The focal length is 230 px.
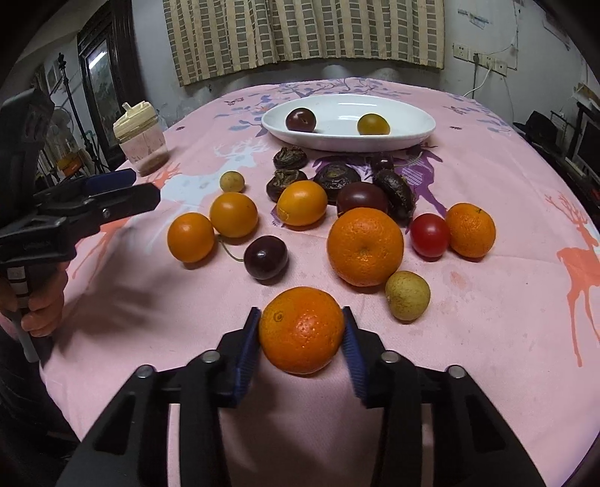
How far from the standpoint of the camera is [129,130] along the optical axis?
0.25 m

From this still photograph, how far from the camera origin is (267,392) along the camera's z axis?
10.1cm

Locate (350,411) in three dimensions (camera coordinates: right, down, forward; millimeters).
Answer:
(23, 75, 91)

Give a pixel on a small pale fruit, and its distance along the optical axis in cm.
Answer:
(407,295), 10.9 cm

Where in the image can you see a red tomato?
[429,235]

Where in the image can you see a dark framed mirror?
(101,90)

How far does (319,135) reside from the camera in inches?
8.43

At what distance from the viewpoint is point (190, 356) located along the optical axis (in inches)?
4.59

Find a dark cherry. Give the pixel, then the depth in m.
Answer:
(266, 257), 0.136 m

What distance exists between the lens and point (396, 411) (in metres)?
0.05

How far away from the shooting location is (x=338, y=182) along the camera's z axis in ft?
0.60

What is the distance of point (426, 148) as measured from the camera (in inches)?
10.10

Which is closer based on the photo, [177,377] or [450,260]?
[177,377]

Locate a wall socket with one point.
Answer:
(483,61)

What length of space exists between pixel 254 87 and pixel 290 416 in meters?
0.87

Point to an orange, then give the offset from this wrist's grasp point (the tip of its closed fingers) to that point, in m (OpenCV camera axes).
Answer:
(301, 330), offset (-0.001, -0.005, -0.035)

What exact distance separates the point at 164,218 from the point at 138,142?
0.621ft

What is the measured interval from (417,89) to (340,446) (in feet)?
2.74

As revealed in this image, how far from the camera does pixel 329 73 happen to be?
2.951 feet

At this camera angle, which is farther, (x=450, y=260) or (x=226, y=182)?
(x=226, y=182)

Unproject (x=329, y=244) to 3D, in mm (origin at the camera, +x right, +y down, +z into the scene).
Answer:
(16, -6, 131)

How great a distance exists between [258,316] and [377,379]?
66 mm

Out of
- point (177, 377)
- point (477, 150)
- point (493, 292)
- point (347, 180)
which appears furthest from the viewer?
point (477, 150)
